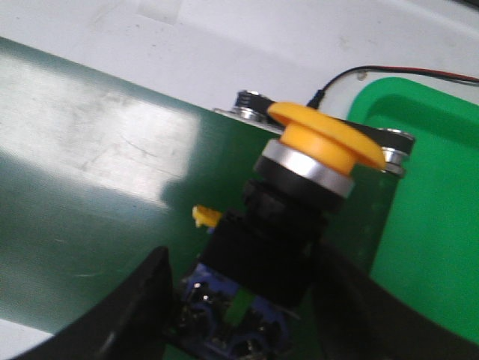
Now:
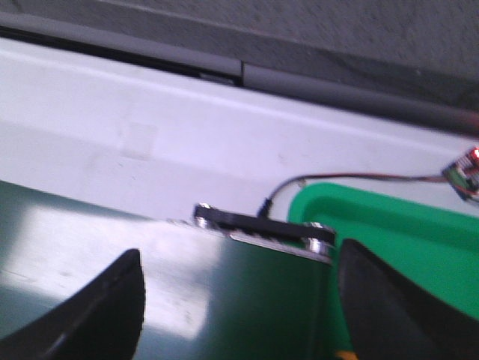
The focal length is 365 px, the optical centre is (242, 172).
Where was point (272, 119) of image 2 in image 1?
out of view
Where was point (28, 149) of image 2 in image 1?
out of view
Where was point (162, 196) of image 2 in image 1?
[191, 73]
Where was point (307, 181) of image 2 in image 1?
[369, 72]
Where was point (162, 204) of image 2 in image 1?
[192, 84]
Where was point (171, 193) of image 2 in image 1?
[203, 70]
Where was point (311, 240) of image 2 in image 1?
[387, 146]
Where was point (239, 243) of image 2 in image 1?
hidden
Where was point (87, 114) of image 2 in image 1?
out of view
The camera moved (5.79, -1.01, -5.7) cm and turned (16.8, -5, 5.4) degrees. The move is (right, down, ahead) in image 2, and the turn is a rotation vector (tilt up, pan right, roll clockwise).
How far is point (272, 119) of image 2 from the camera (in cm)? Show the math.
Match in image 1: out of view, so can't triangulate
Estimated depth ≈ 36.2 cm
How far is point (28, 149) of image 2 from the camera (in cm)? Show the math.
Match in image 1: out of view, so can't triangulate
Estimated depth ≈ 35.1 cm
